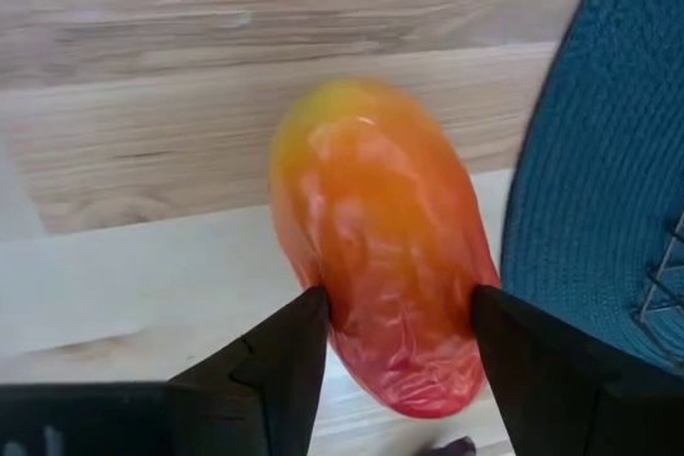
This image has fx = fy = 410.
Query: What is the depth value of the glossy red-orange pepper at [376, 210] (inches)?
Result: 3.9 inches
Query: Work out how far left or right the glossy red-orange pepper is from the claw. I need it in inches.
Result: Left by 0.3 inches
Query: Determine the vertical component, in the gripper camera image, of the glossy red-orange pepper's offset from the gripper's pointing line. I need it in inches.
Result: Up by 1.0 inches
